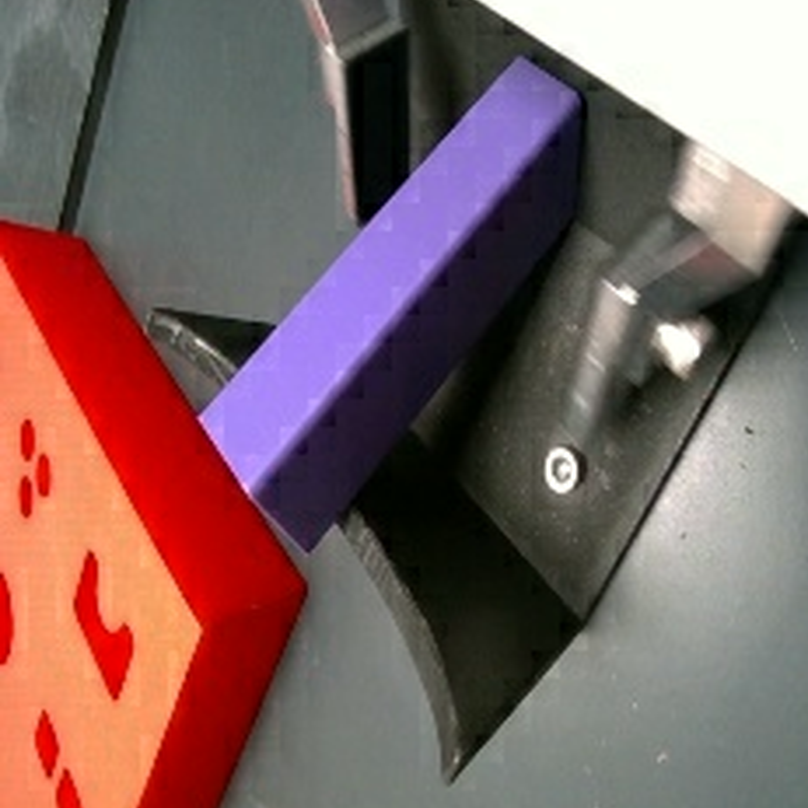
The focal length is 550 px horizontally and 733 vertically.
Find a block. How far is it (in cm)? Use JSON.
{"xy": [351, 369], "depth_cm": 11.2}
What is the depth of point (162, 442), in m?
0.236
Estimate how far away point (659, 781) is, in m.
0.150
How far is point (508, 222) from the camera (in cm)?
12.9
